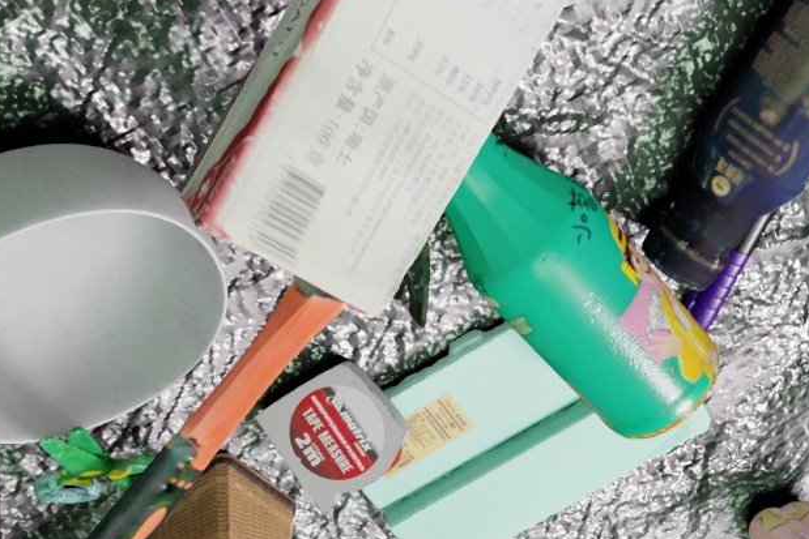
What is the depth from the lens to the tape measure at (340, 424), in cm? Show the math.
Edge pixels: (299, 384), (373, 482)
Actual span across the line of sight ≈ 6.1 cm
Apparent span = sqrt((373 - 299)^2 + (482 - 384)^2) = 123 px
Focal length ≈ 1200 px
Depth = focal length * actual span / apparent span = 1200 * 6.1 / 123 = 59.5 cm
